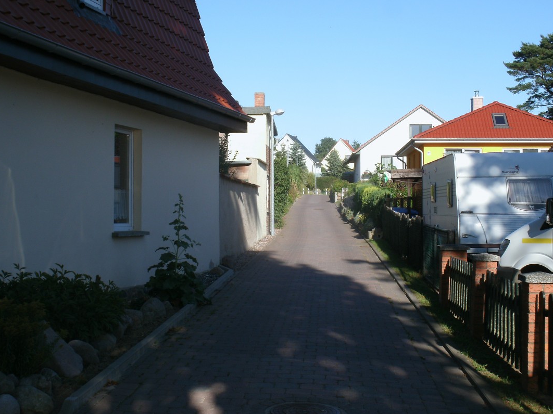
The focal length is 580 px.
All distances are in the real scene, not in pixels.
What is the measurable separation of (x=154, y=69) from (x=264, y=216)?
15.1 m

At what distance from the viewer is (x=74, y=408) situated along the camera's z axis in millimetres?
5064

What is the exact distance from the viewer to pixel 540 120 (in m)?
34.4

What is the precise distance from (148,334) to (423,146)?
2900 cm

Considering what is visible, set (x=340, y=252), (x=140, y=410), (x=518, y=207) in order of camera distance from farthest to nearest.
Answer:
(x=340, y=252) > (x=518, y=207) > (x=140, y=410)

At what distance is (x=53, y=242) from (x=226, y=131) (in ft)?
20.2

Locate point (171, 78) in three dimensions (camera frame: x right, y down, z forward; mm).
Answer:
(-1826, -2236, 10126)

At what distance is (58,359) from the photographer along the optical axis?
18.4 ft

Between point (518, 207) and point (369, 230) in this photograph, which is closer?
point (518, 207)

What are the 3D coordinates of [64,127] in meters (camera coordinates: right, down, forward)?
(-2.89, -1.08, 7.96)

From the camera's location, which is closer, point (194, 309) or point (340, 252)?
point (194, 309)

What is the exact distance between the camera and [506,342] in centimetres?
648

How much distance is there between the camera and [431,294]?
36.4ft

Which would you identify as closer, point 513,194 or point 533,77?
point 513,194

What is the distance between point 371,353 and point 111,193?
4668mm

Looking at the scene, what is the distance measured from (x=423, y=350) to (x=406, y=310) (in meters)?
2.56

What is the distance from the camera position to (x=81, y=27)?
8228 mm

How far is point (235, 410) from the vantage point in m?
5.22

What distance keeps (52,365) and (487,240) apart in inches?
393

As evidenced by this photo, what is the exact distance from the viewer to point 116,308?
22.9 feet

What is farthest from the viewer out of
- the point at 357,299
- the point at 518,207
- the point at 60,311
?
the point at 518,207

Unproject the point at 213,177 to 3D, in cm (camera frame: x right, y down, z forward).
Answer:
(-141, -66, 1304)

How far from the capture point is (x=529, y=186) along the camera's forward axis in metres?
13.0
